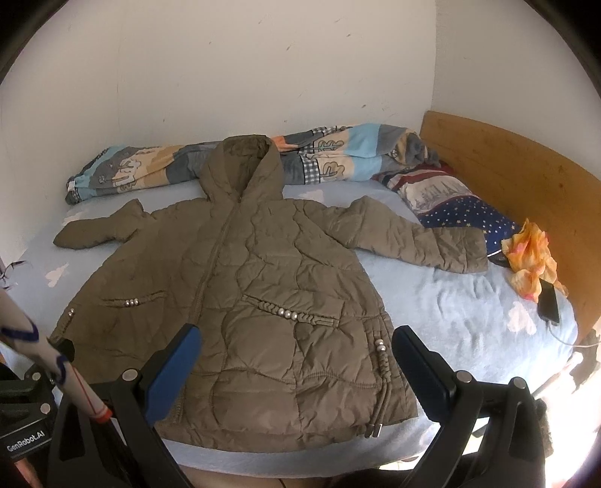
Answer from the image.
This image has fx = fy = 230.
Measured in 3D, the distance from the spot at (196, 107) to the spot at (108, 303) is 1.19 metres.
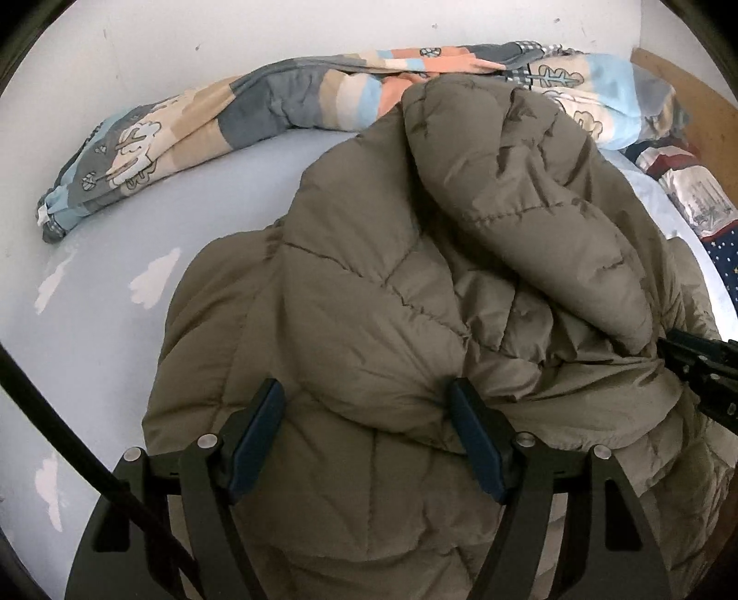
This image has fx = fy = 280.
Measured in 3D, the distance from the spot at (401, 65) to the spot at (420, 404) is 0.51 metres.
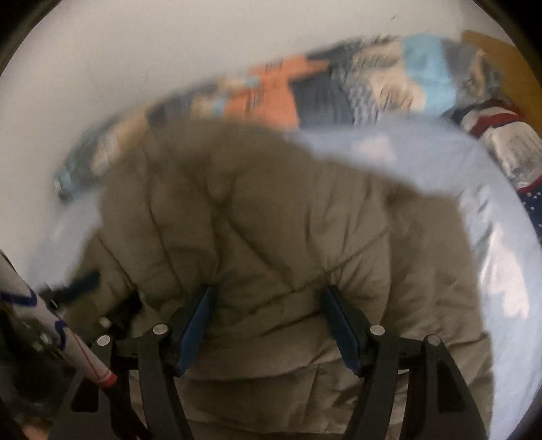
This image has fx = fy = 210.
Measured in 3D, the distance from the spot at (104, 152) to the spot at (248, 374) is 0.74 metres.
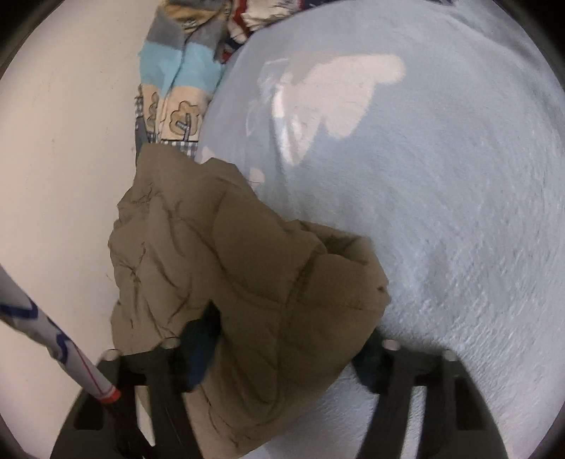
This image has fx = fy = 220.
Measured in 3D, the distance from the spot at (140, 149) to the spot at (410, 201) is 0.70 metres.
